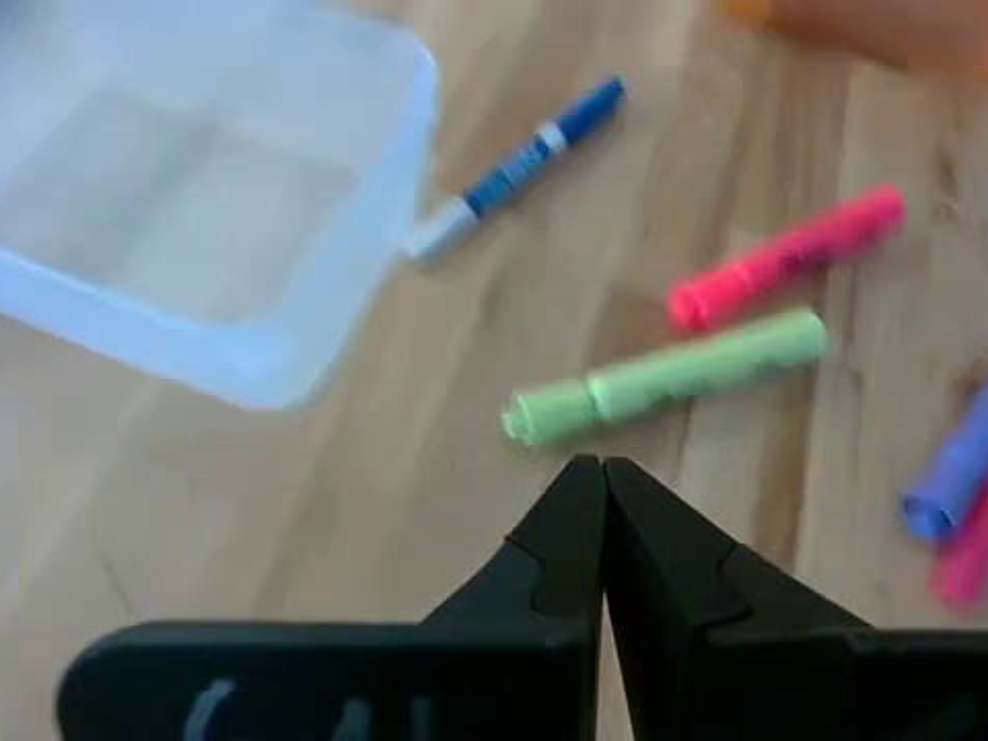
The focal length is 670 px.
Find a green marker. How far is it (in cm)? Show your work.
Position in the image: (702, 367)
Endpoints: (505, 426), (825, 330)
Apparent size = √((825 − 505)² + (426 − 330)²) = 334 px
Physical size ≈ 12.4 cm
Depth = focal length × physical size ÷ apparent size = 670 × 12.4 ÷ 334 = 24.9 cm
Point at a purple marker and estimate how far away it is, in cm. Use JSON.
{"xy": [941, 497], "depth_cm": 22.2}
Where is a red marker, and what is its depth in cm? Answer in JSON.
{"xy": [844, 233], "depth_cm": 27.5}
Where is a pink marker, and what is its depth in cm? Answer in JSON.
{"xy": [968, 556], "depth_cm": 21.9}
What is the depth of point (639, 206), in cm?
28.8
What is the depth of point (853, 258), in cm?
28.7
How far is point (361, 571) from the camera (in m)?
0.21
